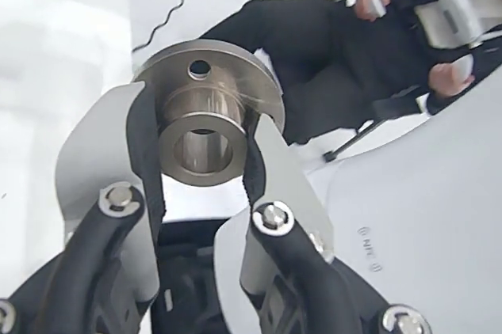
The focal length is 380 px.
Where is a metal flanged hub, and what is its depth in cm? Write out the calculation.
Location: (208, 85)
Opposite edges: (195, 41), (234, 177)
Size in the image = √((234 - 195)² + (177 - 41)²) = 141 px
True size ≈ 4.9 cm
Depth = focal length · true size / size in the image = 380 · 4.9 / 141 = 13.2 cm
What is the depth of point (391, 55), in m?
1.069
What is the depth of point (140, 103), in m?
0.112
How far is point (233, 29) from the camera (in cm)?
115.2
